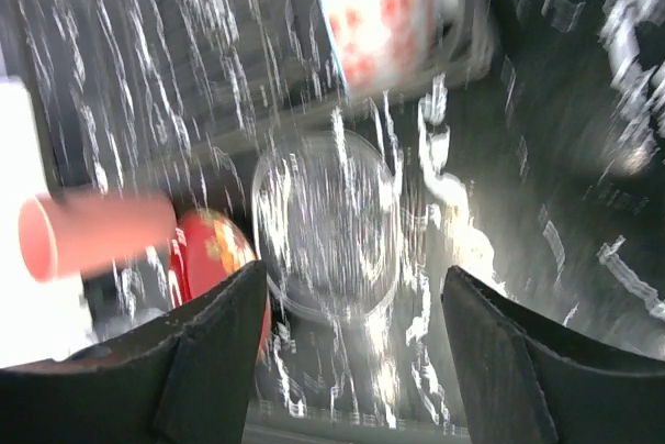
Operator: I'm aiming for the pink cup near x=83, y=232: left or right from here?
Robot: left
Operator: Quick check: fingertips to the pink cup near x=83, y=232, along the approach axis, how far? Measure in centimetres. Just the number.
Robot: 16.0
